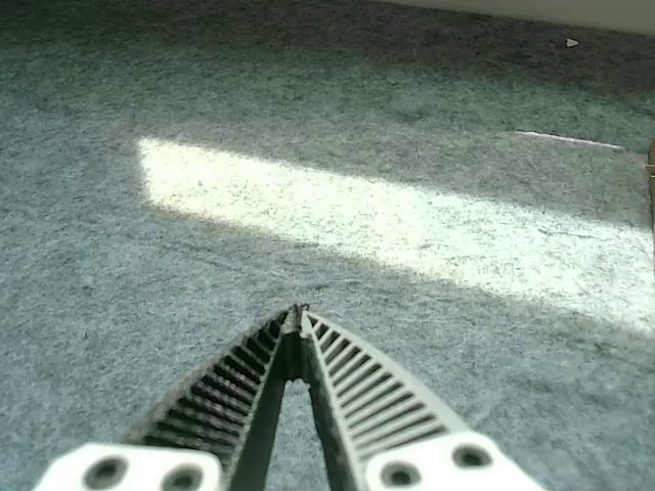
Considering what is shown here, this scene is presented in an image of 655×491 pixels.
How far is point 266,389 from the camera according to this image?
100mm

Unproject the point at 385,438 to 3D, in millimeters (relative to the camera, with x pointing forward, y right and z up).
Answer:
(84, 10, -35)

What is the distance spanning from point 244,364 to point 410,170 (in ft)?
0.657

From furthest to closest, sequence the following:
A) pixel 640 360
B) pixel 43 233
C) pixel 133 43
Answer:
pixel 133 43
pixel 43 233
pixel 640 360

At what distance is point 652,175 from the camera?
0.889ft

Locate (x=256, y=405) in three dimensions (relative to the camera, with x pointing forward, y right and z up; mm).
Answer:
(92, -14, -32)

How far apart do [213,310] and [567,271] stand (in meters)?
0.175

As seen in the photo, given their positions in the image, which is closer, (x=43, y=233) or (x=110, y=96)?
(x=43, y=233)

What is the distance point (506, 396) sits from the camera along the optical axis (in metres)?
0.192

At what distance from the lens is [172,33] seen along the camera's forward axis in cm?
37.9

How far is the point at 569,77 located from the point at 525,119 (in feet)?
0.220

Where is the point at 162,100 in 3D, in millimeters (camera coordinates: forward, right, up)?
(321, -115, 101)

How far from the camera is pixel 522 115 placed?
0.311 m

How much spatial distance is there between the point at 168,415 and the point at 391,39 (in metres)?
0.356

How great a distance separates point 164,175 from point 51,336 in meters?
0.109

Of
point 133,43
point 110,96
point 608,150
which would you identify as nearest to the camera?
point 608,150

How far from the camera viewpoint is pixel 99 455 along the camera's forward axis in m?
0.073

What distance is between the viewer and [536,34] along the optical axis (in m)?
0.376

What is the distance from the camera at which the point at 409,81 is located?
335mm

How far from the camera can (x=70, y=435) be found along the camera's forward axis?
0.183m

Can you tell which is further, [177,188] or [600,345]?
[177,188]

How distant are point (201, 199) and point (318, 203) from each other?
0.067m

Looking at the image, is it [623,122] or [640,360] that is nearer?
[640,360]
